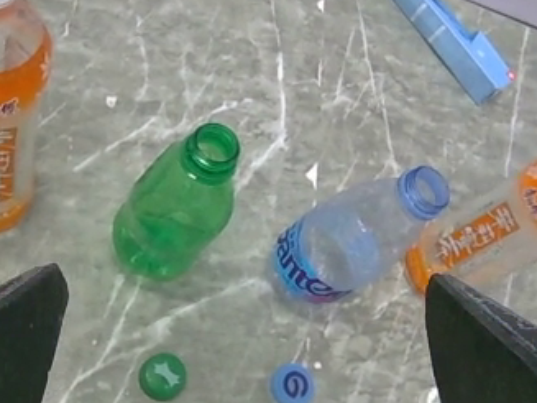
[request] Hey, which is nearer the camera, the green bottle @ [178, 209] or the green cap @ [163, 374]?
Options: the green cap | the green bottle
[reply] the green bottle
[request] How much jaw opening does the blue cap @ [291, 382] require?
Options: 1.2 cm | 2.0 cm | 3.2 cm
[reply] 3.2 cm
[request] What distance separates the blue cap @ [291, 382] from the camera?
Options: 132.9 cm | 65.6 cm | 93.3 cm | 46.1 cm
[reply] 46.1 cm
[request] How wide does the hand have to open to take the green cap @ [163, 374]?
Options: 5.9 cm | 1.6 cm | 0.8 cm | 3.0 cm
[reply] 3.0 cm
